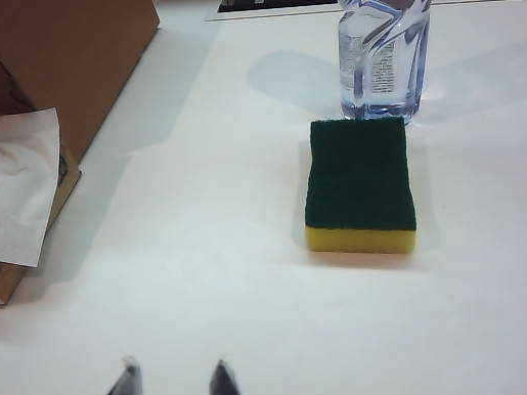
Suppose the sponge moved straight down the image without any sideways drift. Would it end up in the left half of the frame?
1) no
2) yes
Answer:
1)
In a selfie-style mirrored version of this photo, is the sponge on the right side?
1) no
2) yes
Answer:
1)
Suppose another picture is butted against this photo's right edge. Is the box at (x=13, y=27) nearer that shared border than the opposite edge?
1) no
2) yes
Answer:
1)
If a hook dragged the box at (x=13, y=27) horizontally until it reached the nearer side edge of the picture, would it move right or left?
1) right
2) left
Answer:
2)
